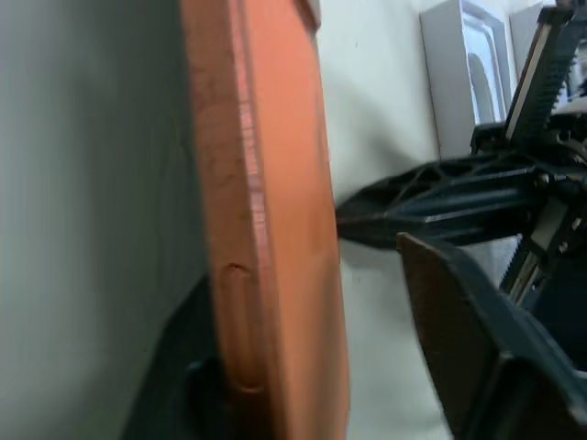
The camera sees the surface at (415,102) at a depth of 8 inches.
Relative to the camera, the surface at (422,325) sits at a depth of 3 inches.
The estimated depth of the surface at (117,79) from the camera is 3 inches.
